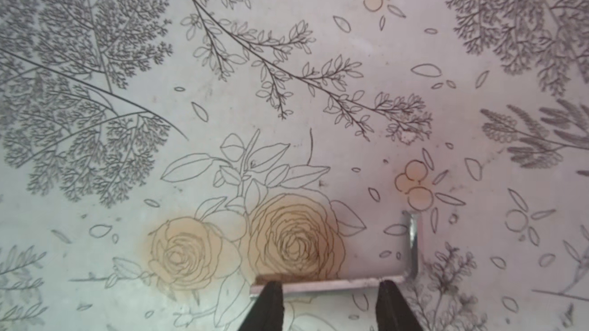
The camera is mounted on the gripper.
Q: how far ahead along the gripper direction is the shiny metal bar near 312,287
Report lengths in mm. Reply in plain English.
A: The approach-axis offset between the TCP and the shiny metal bar near 312,287 is 15 mm.
